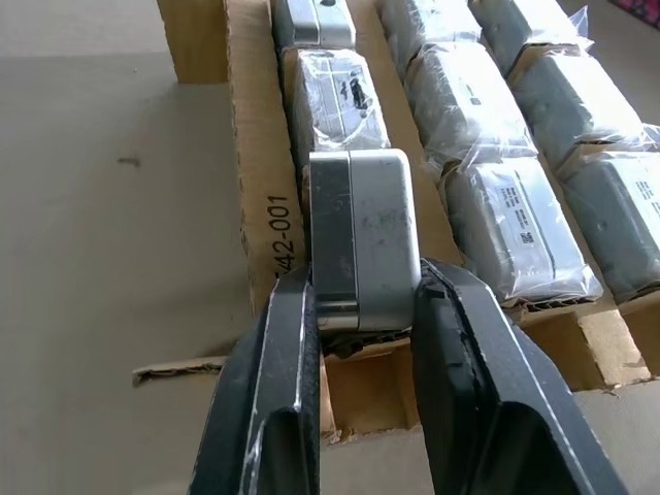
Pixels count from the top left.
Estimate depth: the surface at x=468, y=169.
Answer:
I'd say 0.123m.
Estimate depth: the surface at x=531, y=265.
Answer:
I'd say 0.107m.
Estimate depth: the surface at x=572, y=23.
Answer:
I'd say 0.158m.
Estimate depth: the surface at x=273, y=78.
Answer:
I'd say 0.144m.
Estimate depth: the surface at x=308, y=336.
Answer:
I'd say 0.072m.
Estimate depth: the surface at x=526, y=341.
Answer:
I'd say 0.064m.
